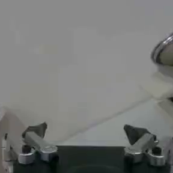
Taking 100cm as the threshold, is the spot at 33,122 beyond it from the camera?
[A] Yes
[B] No
B
How far is the spot at 23,45 from me, looking through this camera?
[A] 64.4cm
[B] 36.4cm
A
What depth does the camera see the spot at 111,119 at?
[A] 67.8cm
[B] 46.1cm
[C] 31.3cm
[D] 21.3cm
A
